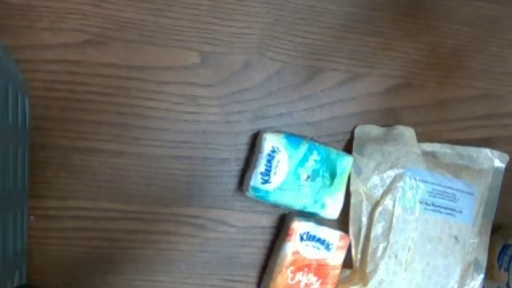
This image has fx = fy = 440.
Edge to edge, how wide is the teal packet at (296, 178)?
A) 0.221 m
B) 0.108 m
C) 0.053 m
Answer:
C)
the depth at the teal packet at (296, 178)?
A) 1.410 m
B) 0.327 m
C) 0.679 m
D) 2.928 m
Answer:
B)
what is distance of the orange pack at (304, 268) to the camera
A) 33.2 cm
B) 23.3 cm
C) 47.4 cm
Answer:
A)
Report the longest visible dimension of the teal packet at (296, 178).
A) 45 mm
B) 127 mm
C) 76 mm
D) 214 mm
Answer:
C)
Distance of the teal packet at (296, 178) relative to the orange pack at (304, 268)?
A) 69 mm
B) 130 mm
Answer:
A)
